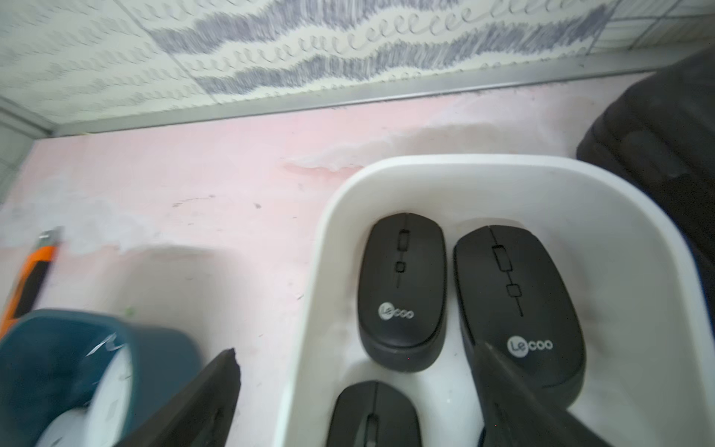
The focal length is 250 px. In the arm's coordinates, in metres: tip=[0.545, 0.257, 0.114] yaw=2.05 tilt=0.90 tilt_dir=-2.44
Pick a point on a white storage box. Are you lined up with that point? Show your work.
White storage box: at (614, 244)
Where the gripper would land if it went straight down: (381, 352)
Gap right in the picture ≈ 0.121 m
Gap up in the picture ≈ 0.049 m
Picture right, in the arm's axes = (cos(yaw), sin(yaw)) = (cos(2.05), sin(2.05)) = (-0.461, 0.887)
Picture up, in the arm's axes = (-sin(yaw), cos(yaw)) = (-0.887, -0.461)
Move = gap right × picture right + gap up × picture up = 0.121 × (-0.461, 0.887) + 0.049 × (-0.887, -0.461) = (-0.099, 0.085) m
Target = tip + move = (0.545, 0.257) + (-0.099, 0.085) = (0.446, 0.342) m
Distance to move = √((-0.099)² + 0.085²) = 0.130 m
Lined up (within 0.02 m)? 0.130 ≥ 0.02, so no
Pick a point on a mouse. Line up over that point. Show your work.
Mouse: at (403, 269)
Where the gripper would land if it went straight down: (381, 352)
Gap right in the picture ≈ 0.016 m
Gap up in the picture ≈ 0.046 m
Picture right, in the arm's axes = (cos(yaw), sin(yaw)) = (cos(2.05), sin(2.05)) = (-0.461, 0.887)
Picture up, in the arm's axes = (-sin(yaw), cos(yaw)) = (-0.887, -0.461)
Move = gap right × picture right + gap up × picture up = 0.016 × (-0.461, 0.887) + 0.046 × (-0.887, -0.461) = (-0.048, -0.007) m
Target = tip + move = (0.545, 0.257) + (-0.048, -0.007) = (0.497, 0.250) m
Distance to move = √((-0.048)² + (-0.007)²) = 0.049 m
Lined up to begin with (within 0.02 m)? 0.049 ≥ 0.02, so no
